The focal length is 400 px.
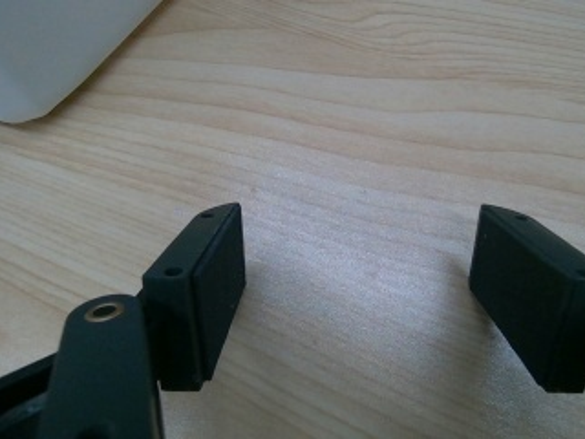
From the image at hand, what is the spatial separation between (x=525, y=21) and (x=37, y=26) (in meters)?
0.17

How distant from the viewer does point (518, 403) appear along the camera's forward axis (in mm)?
88

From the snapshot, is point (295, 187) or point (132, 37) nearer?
point (295, 187)

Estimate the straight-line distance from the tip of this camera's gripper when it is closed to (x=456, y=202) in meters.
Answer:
0.03

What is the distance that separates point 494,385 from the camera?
0.09m

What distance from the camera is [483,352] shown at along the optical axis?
94 mm

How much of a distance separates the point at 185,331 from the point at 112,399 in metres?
0.02

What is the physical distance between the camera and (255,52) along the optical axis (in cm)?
15.3

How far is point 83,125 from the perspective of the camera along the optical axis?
5.55 inches

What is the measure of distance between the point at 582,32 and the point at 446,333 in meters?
0.14

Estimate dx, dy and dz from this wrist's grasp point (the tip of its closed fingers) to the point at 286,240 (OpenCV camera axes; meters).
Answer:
(-0.020, -0.001, 0.003)

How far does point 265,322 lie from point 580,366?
0.224 feet

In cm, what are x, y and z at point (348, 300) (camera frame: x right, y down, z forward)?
(1.5, 2.1, 10.4)

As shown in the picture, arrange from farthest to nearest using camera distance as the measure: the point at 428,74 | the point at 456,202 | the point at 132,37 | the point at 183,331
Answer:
the point at 132,37 > the point at 428,74 > the point at 456,202 > the point at 183,331

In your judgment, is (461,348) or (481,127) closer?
(461,348)

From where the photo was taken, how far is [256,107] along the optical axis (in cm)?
13.9

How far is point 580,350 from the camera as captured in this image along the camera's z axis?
0.06 m

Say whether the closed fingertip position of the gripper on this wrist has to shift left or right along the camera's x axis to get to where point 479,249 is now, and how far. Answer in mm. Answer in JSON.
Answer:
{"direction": "right", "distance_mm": 23}

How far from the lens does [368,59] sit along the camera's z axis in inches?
5.80

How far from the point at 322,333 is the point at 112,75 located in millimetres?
121

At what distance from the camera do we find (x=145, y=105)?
0.14 meters

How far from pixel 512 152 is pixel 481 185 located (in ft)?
0.06

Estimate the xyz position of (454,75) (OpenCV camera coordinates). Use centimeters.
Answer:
(5.9, -5.3, 14.0)

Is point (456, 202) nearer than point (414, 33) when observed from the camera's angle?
Yes

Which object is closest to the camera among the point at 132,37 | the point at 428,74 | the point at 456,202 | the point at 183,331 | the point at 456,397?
the point at 183,331

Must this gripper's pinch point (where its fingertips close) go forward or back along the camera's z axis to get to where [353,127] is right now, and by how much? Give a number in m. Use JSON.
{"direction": "forward", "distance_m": 0.021}

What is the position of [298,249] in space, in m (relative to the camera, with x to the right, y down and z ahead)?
(0.002, 0.008, 0.112)
